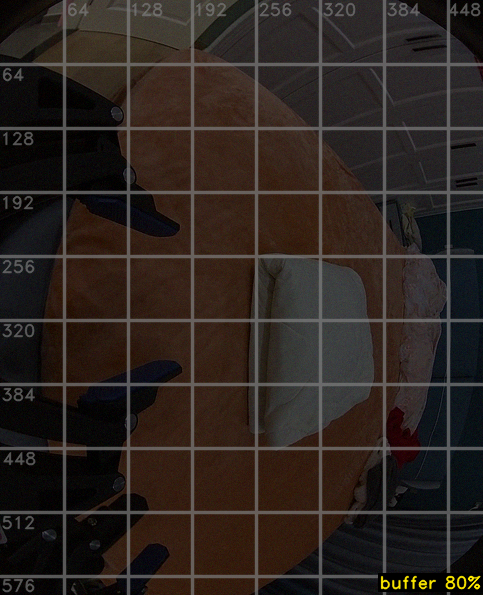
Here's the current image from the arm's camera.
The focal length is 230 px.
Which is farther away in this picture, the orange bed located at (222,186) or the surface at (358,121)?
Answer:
the surface at (358,121)
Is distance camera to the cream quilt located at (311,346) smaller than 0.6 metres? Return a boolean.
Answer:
true
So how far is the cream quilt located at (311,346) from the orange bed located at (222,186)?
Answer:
0.239 metres
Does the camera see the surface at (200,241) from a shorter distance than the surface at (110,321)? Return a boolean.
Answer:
false
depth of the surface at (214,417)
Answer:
0.271 metres
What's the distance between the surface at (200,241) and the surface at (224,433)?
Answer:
0.255 metres
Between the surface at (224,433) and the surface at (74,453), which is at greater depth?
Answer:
the surface at (224,433)
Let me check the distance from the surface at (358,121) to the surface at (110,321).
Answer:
1.449 metres
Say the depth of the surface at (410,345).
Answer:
1.004 metres
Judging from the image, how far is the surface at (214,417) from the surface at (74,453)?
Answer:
0.185 metres
